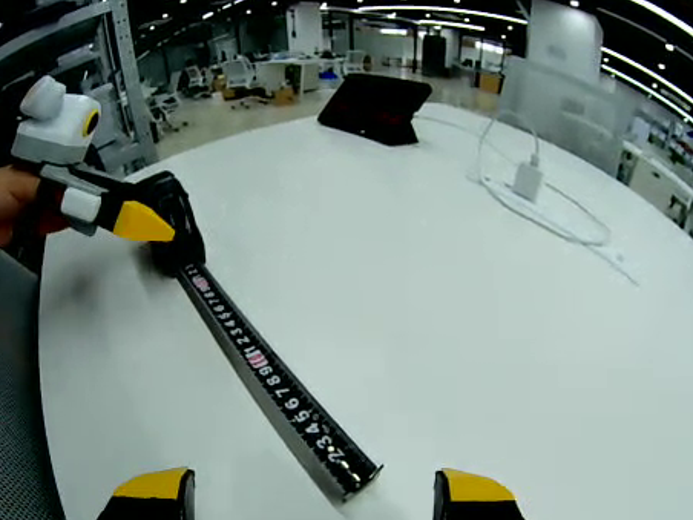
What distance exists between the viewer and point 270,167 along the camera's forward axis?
0.439m

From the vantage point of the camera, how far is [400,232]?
0.317m

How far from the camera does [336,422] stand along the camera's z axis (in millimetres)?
151

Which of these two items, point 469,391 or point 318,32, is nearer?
point 469,391

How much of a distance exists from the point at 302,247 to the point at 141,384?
0.580 ft

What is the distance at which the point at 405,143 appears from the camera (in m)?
0.554

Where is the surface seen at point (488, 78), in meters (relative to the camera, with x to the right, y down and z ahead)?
(2.524, -3.266, 4.703)

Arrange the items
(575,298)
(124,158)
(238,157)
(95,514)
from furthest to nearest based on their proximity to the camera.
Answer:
(124,158) > (238,157) > (575,298) > (95,514)

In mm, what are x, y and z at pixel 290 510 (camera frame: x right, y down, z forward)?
(-25, 121, 123)

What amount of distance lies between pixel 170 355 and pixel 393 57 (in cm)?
623.5

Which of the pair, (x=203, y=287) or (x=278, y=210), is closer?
(x=203, y=287)

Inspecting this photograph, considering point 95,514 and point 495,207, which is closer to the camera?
point 95,514

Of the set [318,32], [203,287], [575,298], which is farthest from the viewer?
[318,32]

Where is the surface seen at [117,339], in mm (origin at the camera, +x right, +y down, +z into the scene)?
(-174, 55, 197)

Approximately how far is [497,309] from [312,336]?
0.149 m

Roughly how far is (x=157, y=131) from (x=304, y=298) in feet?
13.568

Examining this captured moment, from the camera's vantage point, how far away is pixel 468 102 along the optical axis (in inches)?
161.02

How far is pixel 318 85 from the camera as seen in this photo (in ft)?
13.680

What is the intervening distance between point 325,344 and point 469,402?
0.101 meters

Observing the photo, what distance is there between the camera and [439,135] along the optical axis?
2.021 feet

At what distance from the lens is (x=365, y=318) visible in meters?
0.227

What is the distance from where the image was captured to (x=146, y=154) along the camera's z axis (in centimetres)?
89.0

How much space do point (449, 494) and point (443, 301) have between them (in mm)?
180
